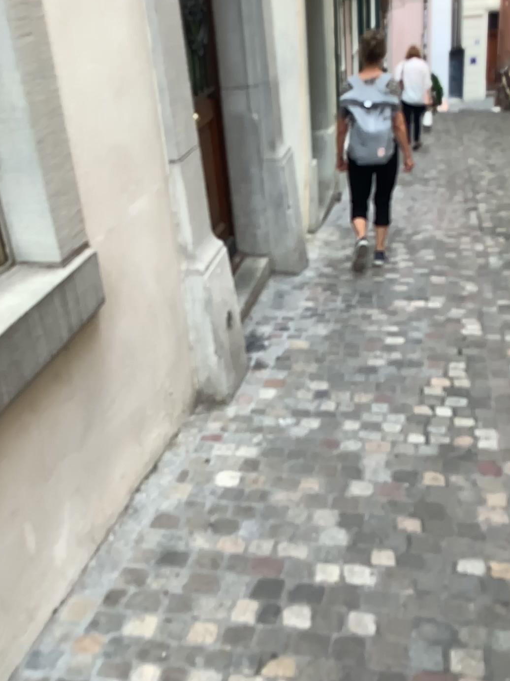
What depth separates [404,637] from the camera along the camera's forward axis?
206cm

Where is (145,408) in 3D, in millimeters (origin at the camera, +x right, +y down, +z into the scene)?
(-417, 261, 2958)

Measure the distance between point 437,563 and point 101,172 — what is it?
1.62 metres

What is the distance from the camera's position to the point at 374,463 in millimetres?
2916

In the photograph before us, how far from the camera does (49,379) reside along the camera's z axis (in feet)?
7.06

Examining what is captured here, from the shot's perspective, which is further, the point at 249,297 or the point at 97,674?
the point at 249,297

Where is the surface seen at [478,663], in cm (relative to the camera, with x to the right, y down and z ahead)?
(57, 82, 196)

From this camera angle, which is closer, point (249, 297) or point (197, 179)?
point (197, 179)

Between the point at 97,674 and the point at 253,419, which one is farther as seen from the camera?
the point at 253,419

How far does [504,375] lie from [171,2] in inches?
86.9

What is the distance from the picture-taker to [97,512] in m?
2.56

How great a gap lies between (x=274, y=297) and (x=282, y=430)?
1.75 meters

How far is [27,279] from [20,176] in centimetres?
29

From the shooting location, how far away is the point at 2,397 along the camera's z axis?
6.16 ft

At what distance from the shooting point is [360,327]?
429cm

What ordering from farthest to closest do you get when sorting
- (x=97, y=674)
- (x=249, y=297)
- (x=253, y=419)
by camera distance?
1. (x=249, y=297)
2. (x=253, y=419)
3. (x=97, y=674)

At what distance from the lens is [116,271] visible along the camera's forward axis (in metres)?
2.61

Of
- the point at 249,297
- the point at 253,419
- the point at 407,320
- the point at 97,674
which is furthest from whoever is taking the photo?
the point at 249,297

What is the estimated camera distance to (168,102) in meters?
3.09

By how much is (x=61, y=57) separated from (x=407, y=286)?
3148mm

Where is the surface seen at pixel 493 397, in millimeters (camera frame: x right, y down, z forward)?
(1052, 253, 3398)

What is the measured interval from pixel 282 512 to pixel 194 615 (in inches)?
22.8

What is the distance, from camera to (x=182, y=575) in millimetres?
2337
